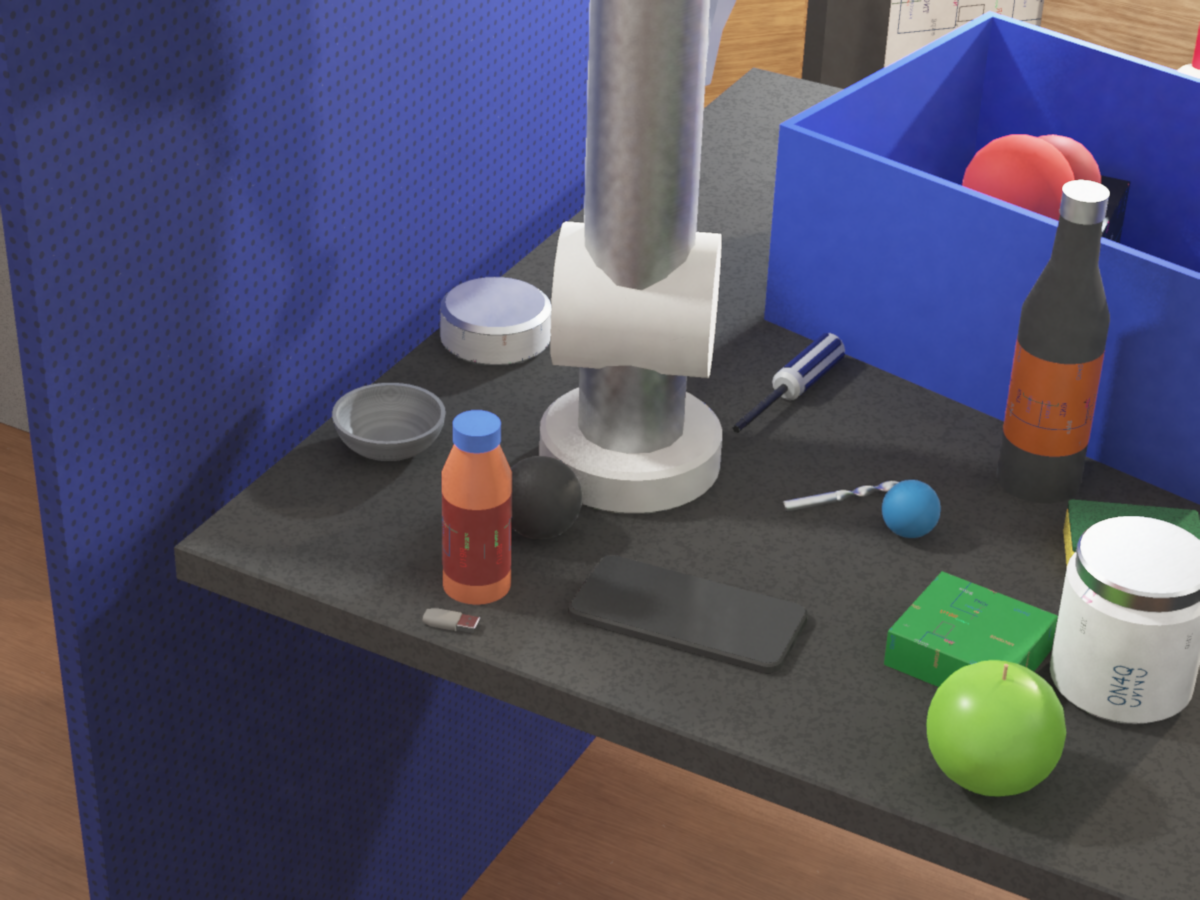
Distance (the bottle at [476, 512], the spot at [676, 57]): 0.31 m
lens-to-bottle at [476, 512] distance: 1.45 m
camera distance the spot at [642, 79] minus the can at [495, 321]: -0.31 m
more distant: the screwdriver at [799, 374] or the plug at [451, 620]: the screwdriver
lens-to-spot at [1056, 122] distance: 1.91 m
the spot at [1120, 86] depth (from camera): 1.86 m
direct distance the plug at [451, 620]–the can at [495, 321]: 0.33 m
